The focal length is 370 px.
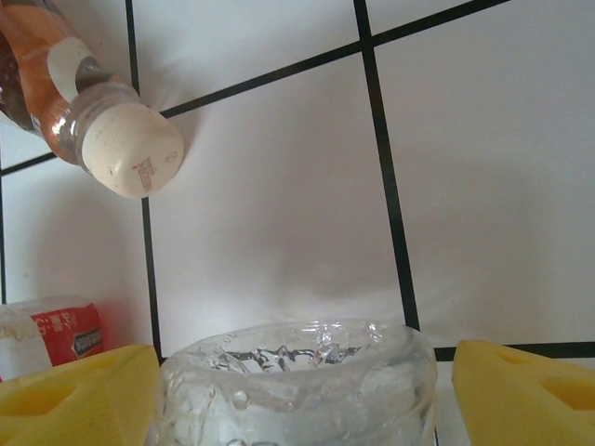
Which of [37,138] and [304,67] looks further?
[37,138]

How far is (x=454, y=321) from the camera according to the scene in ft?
0.343

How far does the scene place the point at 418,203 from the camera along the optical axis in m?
0.110

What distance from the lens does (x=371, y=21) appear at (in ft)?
0.391

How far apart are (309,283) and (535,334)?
0.065m

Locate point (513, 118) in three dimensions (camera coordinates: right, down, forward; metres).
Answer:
(0.061, -0.030, 0.102)

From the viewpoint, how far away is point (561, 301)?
0.312 feet

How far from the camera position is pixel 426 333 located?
4.23 inches

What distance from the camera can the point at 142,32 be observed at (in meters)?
0.159

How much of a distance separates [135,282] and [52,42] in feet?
0.309

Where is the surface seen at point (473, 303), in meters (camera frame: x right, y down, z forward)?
(0.050, 0.022, 0.103)

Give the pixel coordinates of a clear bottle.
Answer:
(298, 381)

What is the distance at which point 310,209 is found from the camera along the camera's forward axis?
12.4 centimetres

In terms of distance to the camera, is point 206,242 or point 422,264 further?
point 206,242

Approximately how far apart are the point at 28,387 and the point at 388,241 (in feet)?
0.310

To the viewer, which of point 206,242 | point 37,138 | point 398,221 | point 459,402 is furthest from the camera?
point 37,138

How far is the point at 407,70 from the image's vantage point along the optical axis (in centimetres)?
11.4

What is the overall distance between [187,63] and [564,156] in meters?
0.135
